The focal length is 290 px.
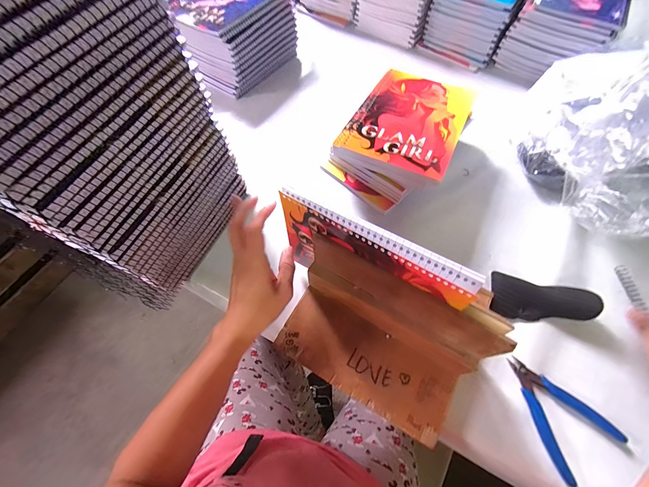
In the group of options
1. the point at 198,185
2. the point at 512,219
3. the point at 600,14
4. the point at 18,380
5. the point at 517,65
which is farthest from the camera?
the point at 18,380

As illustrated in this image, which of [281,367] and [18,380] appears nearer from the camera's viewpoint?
[281,367]

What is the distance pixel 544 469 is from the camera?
1.009 ft

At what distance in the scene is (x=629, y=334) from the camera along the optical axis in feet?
1.204

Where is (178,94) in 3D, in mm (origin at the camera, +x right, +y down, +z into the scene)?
(-144, -146, 288)

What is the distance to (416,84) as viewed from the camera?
468 mm

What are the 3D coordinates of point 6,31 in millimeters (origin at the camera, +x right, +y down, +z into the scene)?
(-170, -113, 156)

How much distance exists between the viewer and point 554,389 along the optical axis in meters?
0.343

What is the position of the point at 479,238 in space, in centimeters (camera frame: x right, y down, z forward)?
(23.2, -0.7, 43.7)

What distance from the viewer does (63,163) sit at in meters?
0.215

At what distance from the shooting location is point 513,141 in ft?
1.692

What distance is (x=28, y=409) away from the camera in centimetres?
101.6

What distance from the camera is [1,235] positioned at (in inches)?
40.68

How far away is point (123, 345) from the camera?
3.783ft

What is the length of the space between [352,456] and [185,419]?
285 mm

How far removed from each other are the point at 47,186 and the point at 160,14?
0.534 ft

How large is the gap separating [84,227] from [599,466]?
554mm

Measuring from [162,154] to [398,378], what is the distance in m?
0.355

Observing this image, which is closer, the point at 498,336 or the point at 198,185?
the point at 498,336

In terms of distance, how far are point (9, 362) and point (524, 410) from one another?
5.246 ft

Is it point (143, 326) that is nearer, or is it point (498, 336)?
point (498, 336)

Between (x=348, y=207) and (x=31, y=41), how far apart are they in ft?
1.186

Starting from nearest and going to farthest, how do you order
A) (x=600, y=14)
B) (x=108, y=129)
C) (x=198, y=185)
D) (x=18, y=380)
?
(x=108, y=129)
(x=198, y=185)
(x=600, y=14)
(x=18, y=380)
